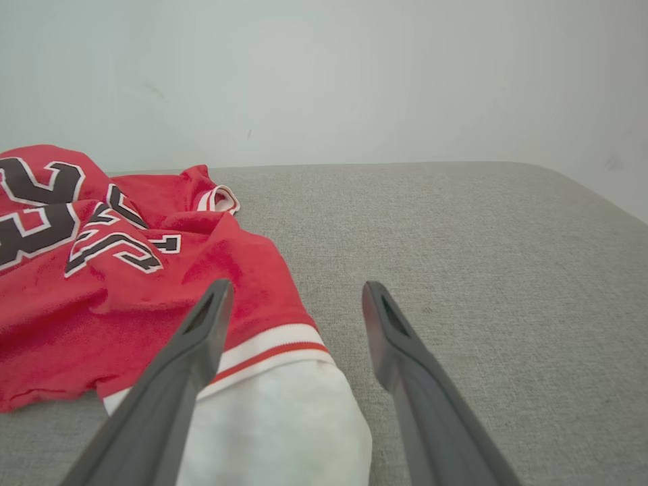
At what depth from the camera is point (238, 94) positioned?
58.0 centimetres

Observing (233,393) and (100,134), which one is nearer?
(233,393)

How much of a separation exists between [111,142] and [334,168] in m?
0.475

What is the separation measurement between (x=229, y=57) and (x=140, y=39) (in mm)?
150

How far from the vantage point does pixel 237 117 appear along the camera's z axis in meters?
0.600

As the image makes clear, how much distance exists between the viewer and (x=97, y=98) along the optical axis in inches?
22.15

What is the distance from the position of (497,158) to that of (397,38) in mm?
311

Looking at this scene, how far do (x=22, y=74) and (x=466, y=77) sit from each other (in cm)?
79.5

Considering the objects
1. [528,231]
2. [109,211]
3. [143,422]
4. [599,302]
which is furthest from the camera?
[528,231]

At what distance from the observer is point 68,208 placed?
19.0cm

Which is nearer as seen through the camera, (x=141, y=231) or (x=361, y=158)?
(x=141, y=231)

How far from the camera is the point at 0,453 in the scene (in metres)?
0.138

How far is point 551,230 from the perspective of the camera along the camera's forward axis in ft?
0.994

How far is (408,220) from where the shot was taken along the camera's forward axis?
0.302m

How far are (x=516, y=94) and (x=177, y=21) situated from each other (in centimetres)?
60.7

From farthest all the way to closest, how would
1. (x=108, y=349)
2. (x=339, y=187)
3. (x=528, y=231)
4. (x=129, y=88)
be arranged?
(x=129, y=88)
(x=339, y=187)
(x=528, y=231)
(x=108, y=349)

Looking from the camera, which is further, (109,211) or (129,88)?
(129,88)

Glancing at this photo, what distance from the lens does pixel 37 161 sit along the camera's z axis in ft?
0.662

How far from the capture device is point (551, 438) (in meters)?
0.160

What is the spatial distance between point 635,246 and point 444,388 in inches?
13.07

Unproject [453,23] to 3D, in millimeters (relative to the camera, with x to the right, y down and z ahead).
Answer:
(212, -361, 544)

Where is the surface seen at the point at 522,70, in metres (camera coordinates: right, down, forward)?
(0.350, -0.305, 0.593)

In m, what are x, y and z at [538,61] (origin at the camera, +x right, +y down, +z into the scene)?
(0.376, -0.318, 0.587)
